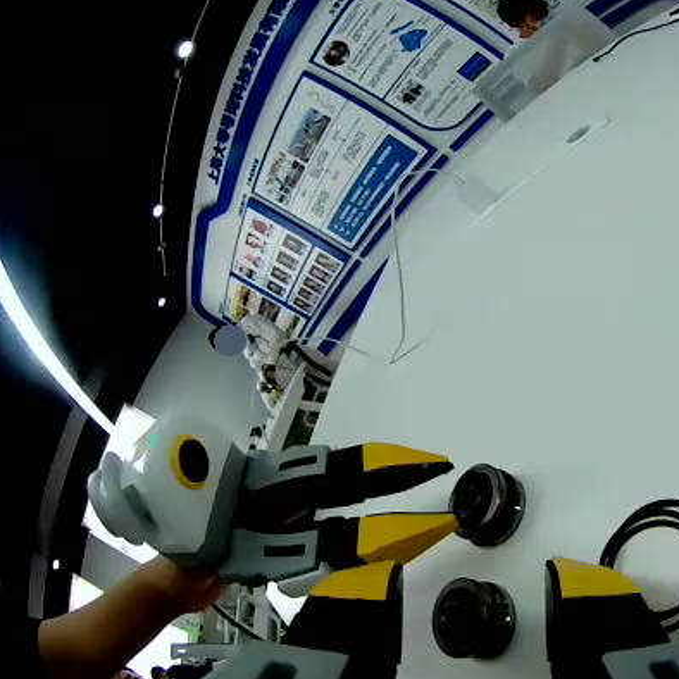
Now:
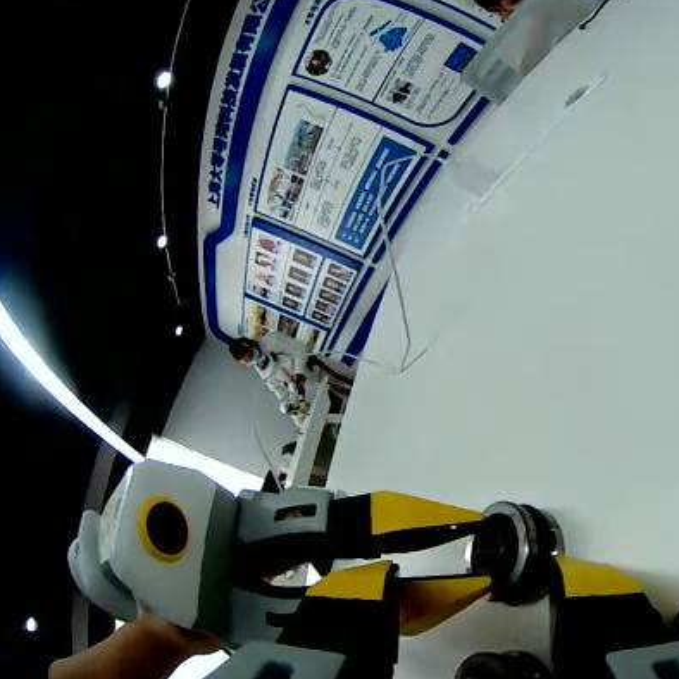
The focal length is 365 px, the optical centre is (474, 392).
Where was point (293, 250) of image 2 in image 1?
[284, 235]
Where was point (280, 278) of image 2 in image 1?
[267, 261]
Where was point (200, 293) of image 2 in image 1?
[187, 267]
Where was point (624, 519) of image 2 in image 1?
[573, 476]
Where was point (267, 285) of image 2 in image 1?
[254, 266]
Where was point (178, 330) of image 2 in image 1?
[161, 301]
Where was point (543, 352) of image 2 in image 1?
[522, 355]
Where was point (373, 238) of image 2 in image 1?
[363, 233]
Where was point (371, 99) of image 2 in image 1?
[382, 96]
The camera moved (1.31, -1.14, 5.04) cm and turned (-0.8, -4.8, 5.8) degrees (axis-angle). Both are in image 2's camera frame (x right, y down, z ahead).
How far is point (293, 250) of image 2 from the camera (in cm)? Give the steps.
In image 1: (284, 235)
Lens distortion: too large to triangulate
Depth by eye ≈ 264.1 cm
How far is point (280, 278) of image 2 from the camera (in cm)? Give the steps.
In image 1: (267, 261)
Lens distortion: too large to triangulate
Depth by eye ≈ 292.7 cm
